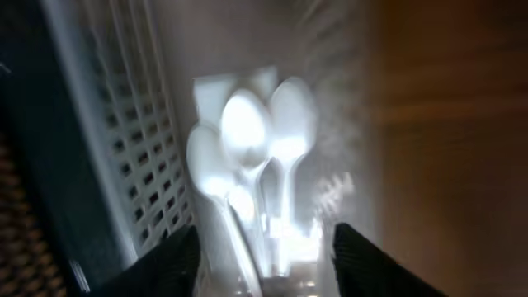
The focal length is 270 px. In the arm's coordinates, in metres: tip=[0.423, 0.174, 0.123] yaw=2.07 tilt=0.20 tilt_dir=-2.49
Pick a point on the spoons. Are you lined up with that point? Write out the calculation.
Spoons: at (256, 140)
Going straight down, the gripper lands at: (267, 157)
Offset right in the picture ≈ -0.008 m
Offset up in the picture ≈ 0.014 m
Picture right, in the arm's axes = (cos(yaw), sin(yaw)) = (cos(2.07), sin(2.07)) = (-0.479, 0.878)
Picture up, in the arm's axes = (-sin(yaw), cos(yaw)) = (-0.878, -0.479)
Move = offset right * picture right + offset up * picture up = -0.008 * (-0.479, 0.878) + 0.014 * (-0.878, -0.479) = (-0.008, -0.014) m
Goal = tip + move = (0.423, 0.174) + (-0.008, -0.014) = (0.415, 0.160) m
Length of the move = sqrt((-0.008)^2 + (-0.014)^2) = 0.016 m
Lined up (within 0.02 m)? 0.016 < 0.02, so yes
